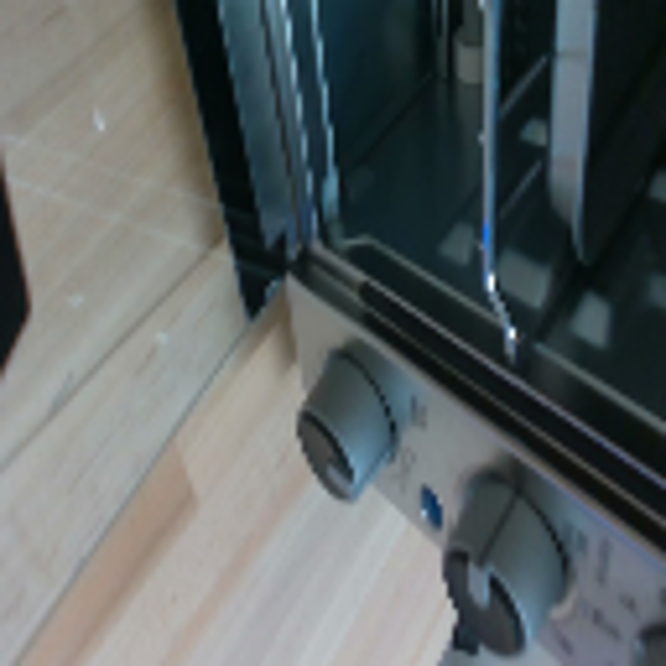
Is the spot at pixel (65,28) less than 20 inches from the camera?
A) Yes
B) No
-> A) Yes
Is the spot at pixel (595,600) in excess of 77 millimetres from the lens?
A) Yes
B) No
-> A) Yes
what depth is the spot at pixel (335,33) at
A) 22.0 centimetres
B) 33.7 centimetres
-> A) 22.0 centimetres
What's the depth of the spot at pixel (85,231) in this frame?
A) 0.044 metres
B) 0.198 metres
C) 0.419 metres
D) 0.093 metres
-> B) 0.198 metres
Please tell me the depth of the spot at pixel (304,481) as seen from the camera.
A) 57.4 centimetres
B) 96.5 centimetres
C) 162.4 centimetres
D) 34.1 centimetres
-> D) 34.1 centimetres
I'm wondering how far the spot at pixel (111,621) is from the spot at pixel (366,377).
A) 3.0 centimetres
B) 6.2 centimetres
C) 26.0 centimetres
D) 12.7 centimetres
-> D) 12.7 centimetres
